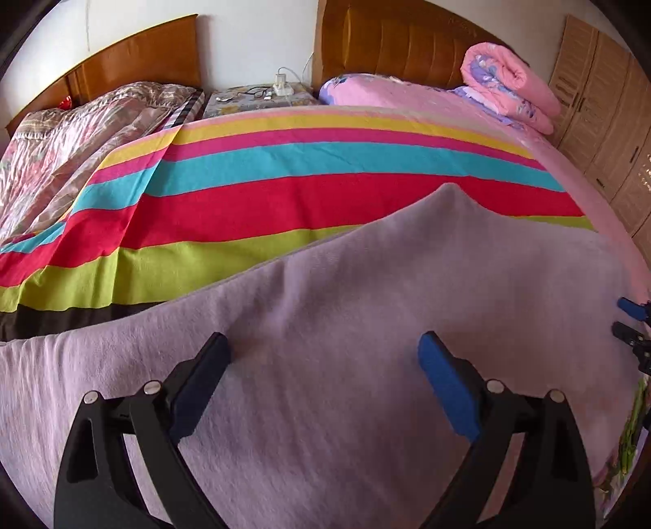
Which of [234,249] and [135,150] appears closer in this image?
[234,249]

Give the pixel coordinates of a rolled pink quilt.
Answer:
(513, 86)

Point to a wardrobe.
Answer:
(602, 114)

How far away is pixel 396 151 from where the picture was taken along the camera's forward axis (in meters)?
0.267

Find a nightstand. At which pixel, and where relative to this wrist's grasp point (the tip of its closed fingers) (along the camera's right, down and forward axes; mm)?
(261, 98), offset (-282, -793, 777)

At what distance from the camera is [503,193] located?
253mm

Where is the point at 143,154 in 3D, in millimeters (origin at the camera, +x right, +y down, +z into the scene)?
(-234, -147, 237)

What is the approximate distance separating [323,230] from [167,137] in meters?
0.272

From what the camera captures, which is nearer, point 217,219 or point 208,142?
point 217,219

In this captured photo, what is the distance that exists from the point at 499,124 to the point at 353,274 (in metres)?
1.319

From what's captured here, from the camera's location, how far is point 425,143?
0.962ft

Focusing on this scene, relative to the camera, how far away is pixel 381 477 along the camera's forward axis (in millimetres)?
82

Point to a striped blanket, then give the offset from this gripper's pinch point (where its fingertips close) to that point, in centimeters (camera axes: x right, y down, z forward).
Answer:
(285,195), offset (-3.2, -9.5, 7.1)

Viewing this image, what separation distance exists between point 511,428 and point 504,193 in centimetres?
31.0

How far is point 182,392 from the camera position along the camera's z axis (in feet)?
0.222

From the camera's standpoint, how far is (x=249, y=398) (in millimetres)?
98

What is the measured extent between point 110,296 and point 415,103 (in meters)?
1.035

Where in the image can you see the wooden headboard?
[399,41]

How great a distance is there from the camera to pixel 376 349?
0.391 ft

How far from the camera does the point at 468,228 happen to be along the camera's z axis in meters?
0.177

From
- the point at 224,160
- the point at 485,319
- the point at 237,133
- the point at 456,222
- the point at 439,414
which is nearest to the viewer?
the point at 439,414

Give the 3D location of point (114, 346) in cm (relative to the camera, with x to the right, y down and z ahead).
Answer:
(-10.8, 4.0, 9.1)
